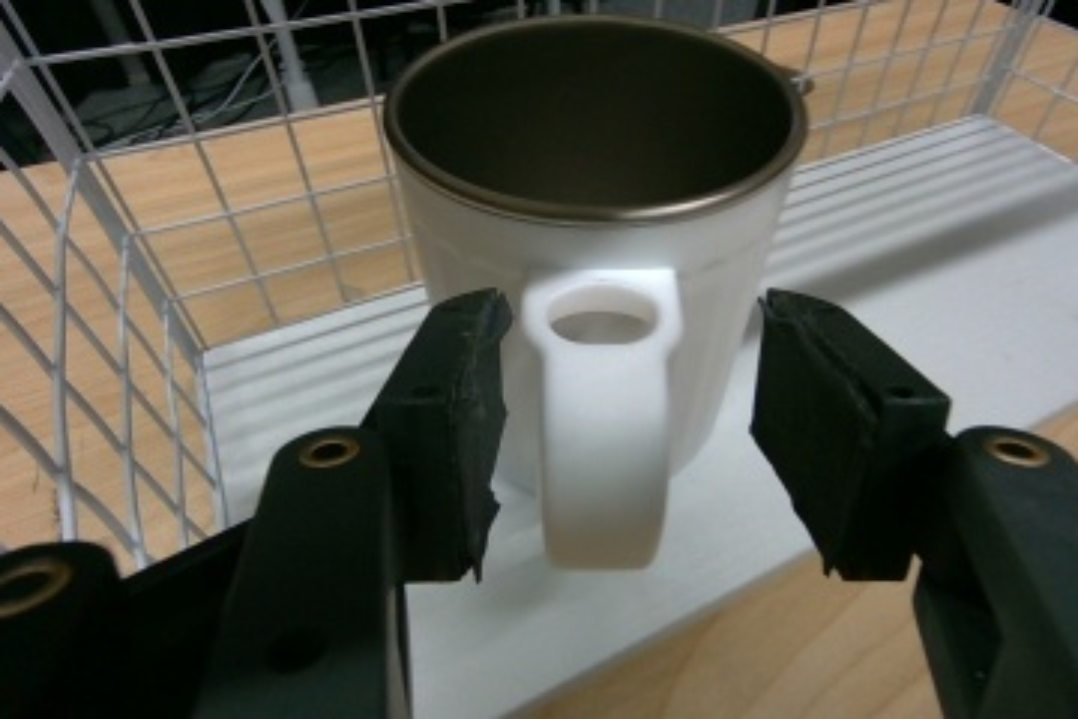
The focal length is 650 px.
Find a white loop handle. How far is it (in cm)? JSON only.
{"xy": [603, 441], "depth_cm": 9.3}
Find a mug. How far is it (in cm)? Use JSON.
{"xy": [597, 133], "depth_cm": 17.7}
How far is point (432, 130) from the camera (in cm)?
14.8
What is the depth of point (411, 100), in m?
0.132
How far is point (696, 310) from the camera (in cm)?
12.8
